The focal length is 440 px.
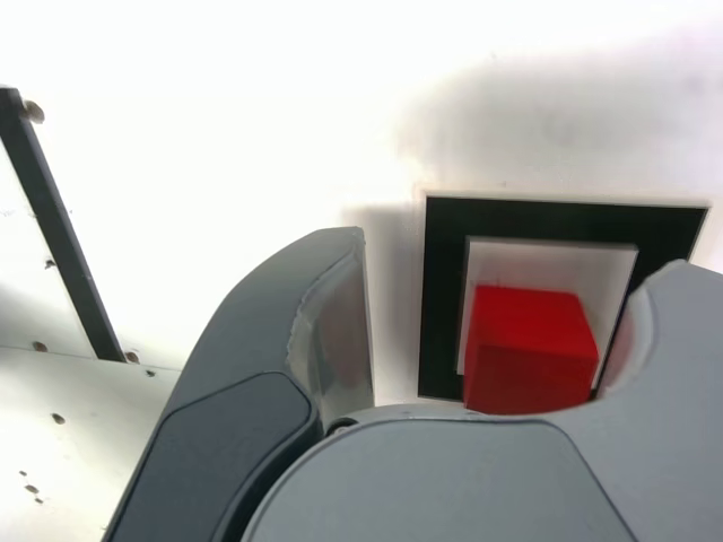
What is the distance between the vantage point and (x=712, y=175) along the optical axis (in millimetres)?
145

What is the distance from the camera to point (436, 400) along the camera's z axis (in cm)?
22.1

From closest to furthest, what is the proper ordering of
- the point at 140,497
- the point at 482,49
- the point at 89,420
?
the point at 140,497, the point at 482,49, the point at 89,420

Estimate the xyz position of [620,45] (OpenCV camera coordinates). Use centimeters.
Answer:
(8.0, -6.9, 13.3)

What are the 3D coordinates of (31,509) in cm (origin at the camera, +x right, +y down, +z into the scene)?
(-28.5, 20.7, 38.1)

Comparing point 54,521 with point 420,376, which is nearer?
point 420,376

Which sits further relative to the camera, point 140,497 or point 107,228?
point 107,228

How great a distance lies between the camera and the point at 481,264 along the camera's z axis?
0.179 metres

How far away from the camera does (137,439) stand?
29.4 cm

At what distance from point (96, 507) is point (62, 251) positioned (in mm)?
250

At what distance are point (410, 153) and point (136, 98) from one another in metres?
0.111

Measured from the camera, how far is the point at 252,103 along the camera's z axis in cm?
16.6

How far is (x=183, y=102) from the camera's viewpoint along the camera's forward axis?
17.1 centimetres

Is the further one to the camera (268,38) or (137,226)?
(137,226)

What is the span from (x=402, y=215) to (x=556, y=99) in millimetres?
66

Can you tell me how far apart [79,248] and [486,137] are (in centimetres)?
19.9

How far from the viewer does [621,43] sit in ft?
0.436

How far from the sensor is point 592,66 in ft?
0.450

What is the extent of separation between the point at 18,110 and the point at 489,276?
0.212m

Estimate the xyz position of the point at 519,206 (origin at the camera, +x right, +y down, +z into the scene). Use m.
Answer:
(0.060, -0.024, 0.164)

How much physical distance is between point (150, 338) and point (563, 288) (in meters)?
0.209

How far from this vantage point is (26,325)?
0.258 meters

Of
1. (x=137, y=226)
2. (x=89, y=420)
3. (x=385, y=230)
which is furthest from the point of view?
(x=89, y=420)
